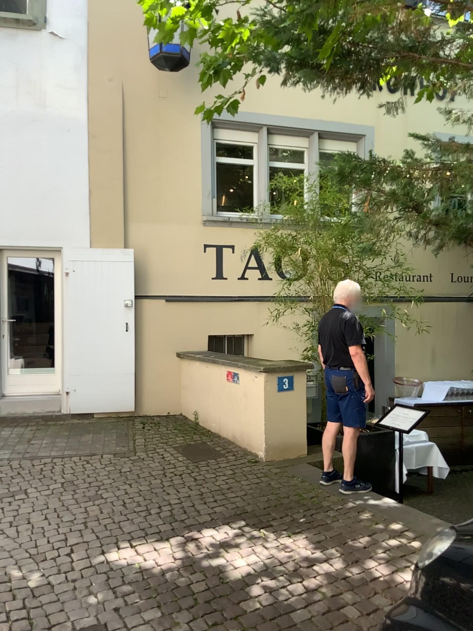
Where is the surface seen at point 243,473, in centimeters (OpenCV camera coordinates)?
(6, 144, 473)

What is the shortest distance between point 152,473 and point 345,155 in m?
3.21

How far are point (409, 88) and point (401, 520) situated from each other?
3.23 meters

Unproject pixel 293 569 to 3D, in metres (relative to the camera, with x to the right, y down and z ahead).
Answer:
(0.33, 1.50, 3.07)

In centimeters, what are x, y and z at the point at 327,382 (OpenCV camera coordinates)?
(75, 57, 435)

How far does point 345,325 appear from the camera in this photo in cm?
426

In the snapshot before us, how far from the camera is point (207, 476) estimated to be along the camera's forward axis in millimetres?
4672

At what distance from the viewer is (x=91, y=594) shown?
2.88 metres

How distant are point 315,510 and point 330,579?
0.93 metres

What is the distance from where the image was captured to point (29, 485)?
14.6ft

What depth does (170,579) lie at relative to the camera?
9.90 ft

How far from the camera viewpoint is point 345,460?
4.32m

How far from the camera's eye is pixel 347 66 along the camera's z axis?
4039 millimetres

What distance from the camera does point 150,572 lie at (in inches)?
122

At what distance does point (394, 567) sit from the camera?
10.1 ft
